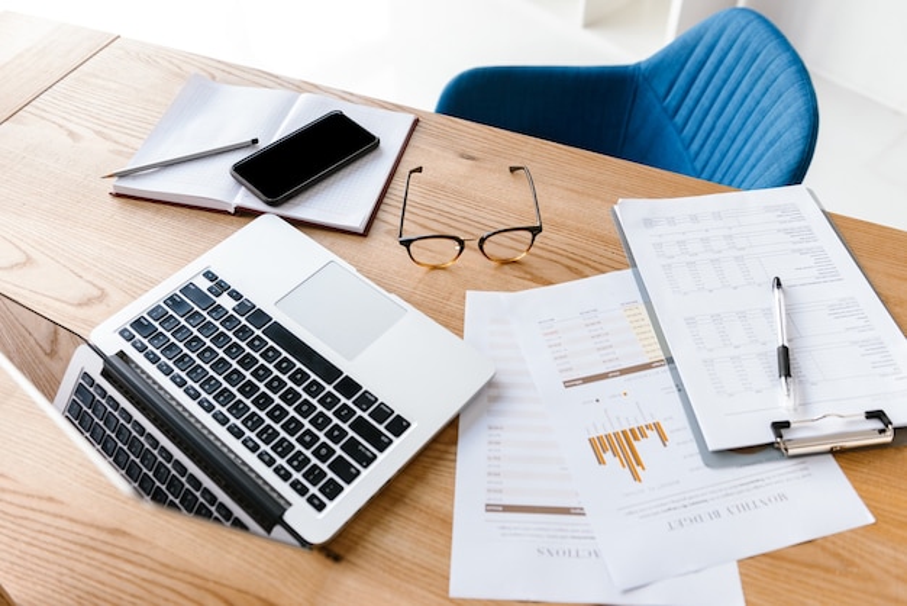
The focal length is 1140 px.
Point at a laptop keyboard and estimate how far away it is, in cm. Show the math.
Position in the image: (265, 389)
Edges: (155, 305), (370, 464)
Apparent span = √((370 - 155)² + (464 - 305)²) = 267 px
True span ≈ 23.0 cm
Distance = focal length × true span / apparent span = 1140 × 23.0 / 267 = 98.2 cm
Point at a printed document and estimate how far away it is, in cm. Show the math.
Position in the image: (658, 445)
Edges: (507, 295), (771, 550)
Apparent span = √((771 - 507)² + (550 - 295)²) = 367 px
True span ≈ 30.5 cm
Distance = focal length × true span / apparent span = 1140 × 30.5 / 367 = 94.7 cm
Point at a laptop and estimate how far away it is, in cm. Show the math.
Position in the image: (267, 384)
Edges: (54, 402), (493, 371)
Apparent span = √((493 - 54)² + (402 - 371)²) = 440 px
True span ≈ 37.9 cm
Distance = focal length × true span / apparent span = 1140 × 37.9 / 440 = 98.2 cm
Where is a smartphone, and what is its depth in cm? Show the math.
Position in the image: (303, 157)
Edges: (244, 184), (365, 129)
Apparent span = √((365 - 244)² + (184 - 129)²) = 133 px
True span ≈ 13.7 cm
Distance = focal length × true span / apparent span = 1140 × 13.7 / 133 = 117.4 cm
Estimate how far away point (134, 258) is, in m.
1.098
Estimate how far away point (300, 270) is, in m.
1.071
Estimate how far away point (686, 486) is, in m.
0.933
